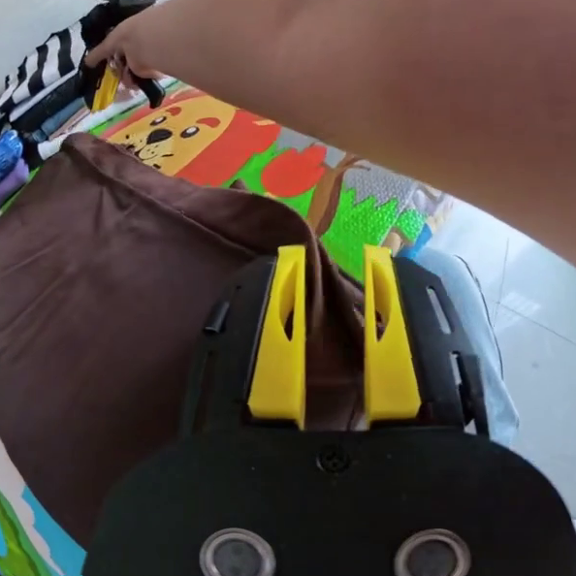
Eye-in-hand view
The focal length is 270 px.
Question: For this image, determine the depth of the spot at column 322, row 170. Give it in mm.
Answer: Roughly 356 millimetres from the viewpoint.

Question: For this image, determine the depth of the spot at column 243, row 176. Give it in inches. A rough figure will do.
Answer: About 14 inches from the camera.

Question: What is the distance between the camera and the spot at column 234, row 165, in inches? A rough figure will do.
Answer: 14 inches.

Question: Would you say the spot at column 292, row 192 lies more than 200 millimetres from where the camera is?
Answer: yes

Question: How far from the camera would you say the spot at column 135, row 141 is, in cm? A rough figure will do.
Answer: Roughly 43 centimetres.

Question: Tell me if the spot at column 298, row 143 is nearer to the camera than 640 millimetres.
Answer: yes

